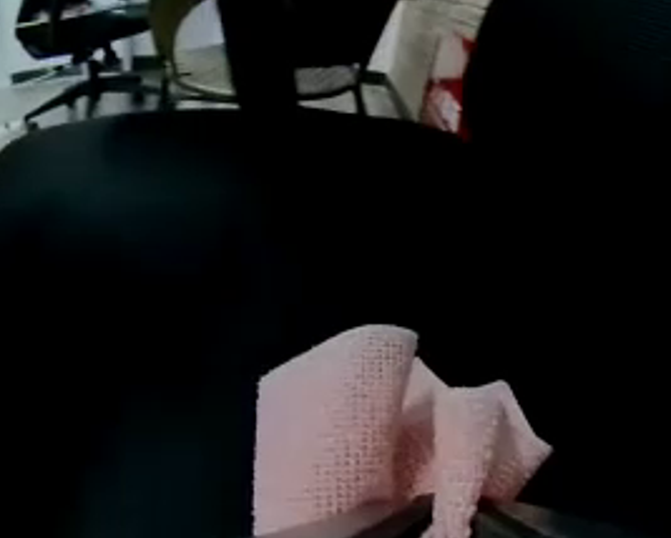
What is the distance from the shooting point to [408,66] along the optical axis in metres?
1.706

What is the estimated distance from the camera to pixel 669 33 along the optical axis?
5.52 inches

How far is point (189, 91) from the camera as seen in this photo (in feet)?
2.329

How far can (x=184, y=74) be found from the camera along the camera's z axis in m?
0.723

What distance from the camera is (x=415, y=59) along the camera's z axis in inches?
61.98

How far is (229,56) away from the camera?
0.310 m

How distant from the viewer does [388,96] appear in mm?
2108

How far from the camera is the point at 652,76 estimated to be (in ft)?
0.505

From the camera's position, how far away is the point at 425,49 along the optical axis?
1.419 meters
